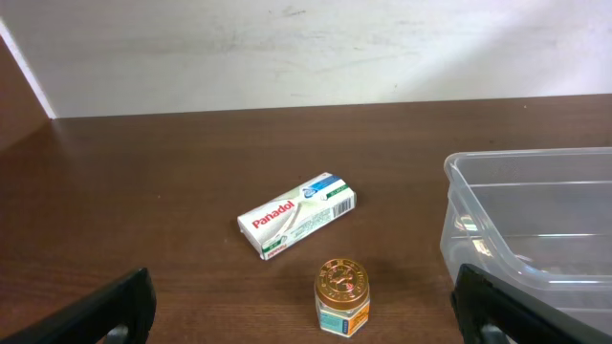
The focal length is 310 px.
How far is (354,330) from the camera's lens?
0.24m

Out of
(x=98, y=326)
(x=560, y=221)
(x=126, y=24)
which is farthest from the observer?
(x=126, y=24)

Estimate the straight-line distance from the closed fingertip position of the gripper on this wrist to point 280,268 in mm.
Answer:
215

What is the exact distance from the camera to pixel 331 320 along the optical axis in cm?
23.1

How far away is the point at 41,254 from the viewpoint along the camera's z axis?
332 millimetres

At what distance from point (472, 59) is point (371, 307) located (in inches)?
20.02

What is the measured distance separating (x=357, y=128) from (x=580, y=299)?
1.299ft

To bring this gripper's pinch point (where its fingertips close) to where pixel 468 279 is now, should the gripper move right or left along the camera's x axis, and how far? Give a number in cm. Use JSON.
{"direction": "right", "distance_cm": 4.7}

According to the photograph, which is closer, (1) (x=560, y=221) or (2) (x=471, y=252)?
(2) (x=471, y=252)

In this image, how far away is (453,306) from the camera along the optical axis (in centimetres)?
25.7

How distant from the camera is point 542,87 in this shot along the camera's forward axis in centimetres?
59.1

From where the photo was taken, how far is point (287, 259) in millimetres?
308

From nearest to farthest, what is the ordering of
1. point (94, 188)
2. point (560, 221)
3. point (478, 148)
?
point (560, 221) < point (94, 188) < point (478, 148)

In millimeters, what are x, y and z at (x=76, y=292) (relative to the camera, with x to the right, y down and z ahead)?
(-217, 113, 288)

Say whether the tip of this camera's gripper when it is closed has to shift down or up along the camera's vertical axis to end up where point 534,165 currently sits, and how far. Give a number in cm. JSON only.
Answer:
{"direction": "up", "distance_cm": 4.0}

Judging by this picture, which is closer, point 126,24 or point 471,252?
point 471,252

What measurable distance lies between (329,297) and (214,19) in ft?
1.67

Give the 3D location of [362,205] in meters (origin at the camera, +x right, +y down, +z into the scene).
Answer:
(0.066, 0.039, 0.369)

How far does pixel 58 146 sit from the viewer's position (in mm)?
541

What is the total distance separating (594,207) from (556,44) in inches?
16.07

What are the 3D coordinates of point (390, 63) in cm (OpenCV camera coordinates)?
(15.4, -20.3, 57.4)

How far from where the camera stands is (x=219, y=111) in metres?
0.63

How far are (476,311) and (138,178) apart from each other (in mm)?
465

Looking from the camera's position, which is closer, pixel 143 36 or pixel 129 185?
pixel 129 185

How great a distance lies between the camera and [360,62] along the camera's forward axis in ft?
1.89

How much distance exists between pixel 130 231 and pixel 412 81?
20.80 inches

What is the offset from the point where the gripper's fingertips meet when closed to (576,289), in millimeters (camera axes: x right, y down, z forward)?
(142, 27, 66)
